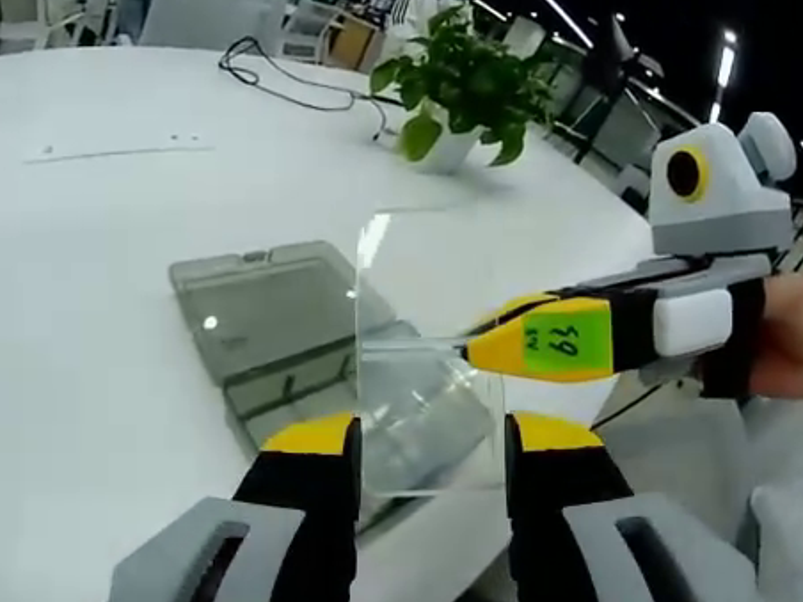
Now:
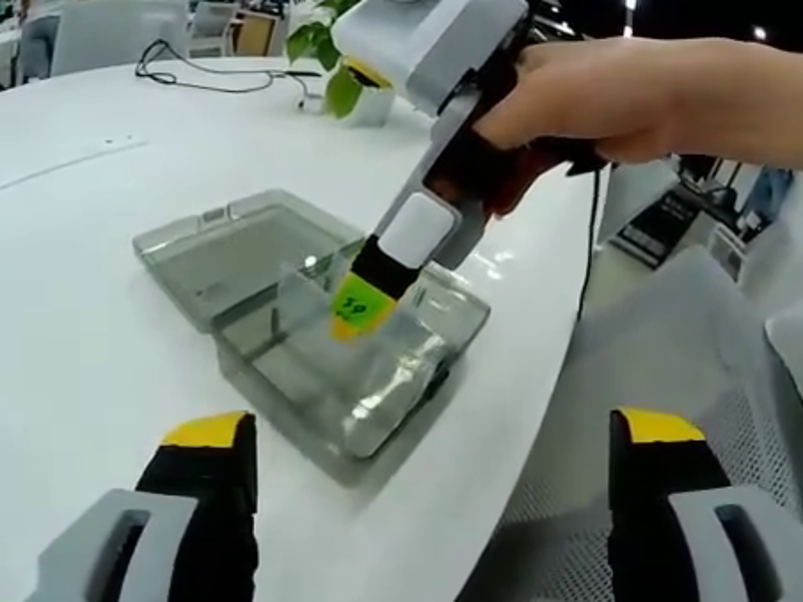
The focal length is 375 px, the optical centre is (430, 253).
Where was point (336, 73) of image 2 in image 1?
[416, 115]
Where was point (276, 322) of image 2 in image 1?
[289, 388]
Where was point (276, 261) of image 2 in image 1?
[304, 323]
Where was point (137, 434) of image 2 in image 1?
[136, 453]
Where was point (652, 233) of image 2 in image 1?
hidden
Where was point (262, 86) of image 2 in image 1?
[342, 107]
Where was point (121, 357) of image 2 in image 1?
[137, 377]
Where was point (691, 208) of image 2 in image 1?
hidden
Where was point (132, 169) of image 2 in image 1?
[189, 176]
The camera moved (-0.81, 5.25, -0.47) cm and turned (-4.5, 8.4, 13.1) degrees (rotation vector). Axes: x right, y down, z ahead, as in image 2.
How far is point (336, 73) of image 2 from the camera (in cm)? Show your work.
Match in image 1: (416, 115)
Lens distortion: too large to triangulate
Depth ≈ 60.1 cm
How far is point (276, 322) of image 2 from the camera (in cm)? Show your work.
Match in image 1: (289, 388)
Lens distortion: too large to triangulate
Depth ≈ 23.6 cm
